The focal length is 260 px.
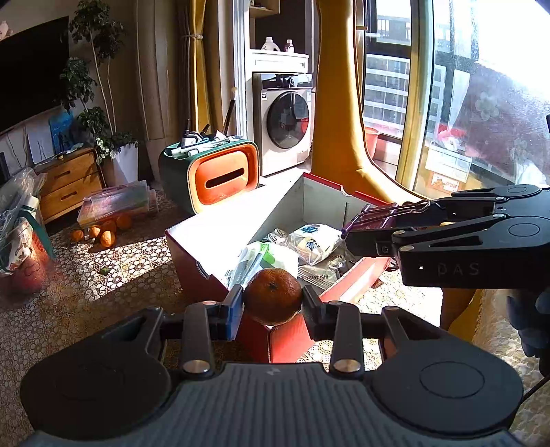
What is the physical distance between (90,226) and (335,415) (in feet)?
2.015

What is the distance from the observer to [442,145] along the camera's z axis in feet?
5.664

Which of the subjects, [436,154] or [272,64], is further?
[436,154]

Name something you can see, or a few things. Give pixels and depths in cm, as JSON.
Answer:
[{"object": "round orange tangerine", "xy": [273, 296], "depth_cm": 13.0}]

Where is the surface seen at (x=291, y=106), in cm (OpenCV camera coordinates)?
(15.5, -97.7, 188.2)

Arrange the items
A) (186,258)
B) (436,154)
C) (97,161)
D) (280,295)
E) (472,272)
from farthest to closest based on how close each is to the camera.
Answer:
(436,154) > (97,161) > (186,258) > (280,295) > (472,272)

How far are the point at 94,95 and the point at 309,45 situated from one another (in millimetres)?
1769

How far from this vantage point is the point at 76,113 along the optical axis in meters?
1.264

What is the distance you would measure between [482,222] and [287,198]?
38.3 cm

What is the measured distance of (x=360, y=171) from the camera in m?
0.692

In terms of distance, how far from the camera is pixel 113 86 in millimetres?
1297

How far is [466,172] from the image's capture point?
1657mm

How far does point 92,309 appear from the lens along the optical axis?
0.327 metres

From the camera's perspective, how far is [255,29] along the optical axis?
189.4 centimetres

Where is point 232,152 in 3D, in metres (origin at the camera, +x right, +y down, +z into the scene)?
(-0.081, -0.158, 0.509)

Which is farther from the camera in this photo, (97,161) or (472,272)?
(97,161)

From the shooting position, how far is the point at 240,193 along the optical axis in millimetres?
568

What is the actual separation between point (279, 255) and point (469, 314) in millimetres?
635
